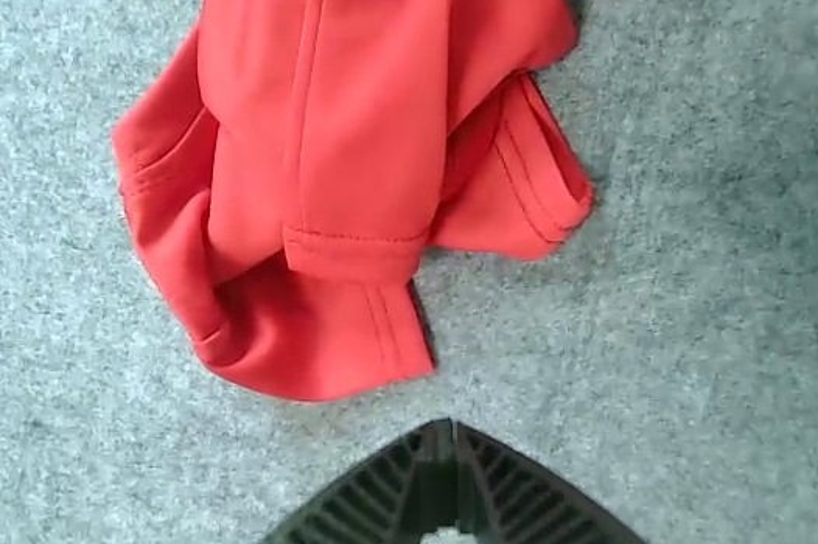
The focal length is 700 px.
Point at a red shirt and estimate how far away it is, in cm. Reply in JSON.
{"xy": [352, 136], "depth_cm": 21.1}
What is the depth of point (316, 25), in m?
0.21
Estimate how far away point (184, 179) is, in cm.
24.1
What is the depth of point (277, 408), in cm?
28.7
